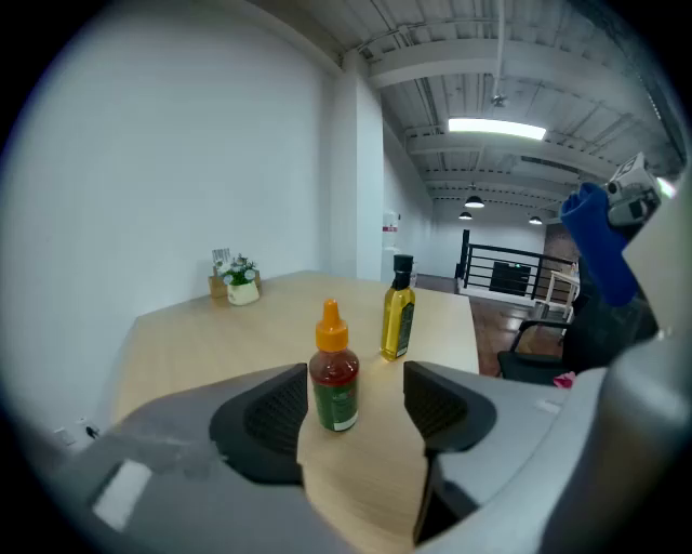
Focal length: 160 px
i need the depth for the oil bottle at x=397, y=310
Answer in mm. About 270 mm.
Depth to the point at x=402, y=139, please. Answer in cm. About 220.1 cm.
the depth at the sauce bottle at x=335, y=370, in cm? About 14.4 cm.
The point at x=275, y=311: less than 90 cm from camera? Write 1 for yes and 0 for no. 1
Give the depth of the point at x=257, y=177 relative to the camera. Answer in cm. About 72.4 cm.
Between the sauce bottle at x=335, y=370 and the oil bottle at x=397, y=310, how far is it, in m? About 0.161 m.
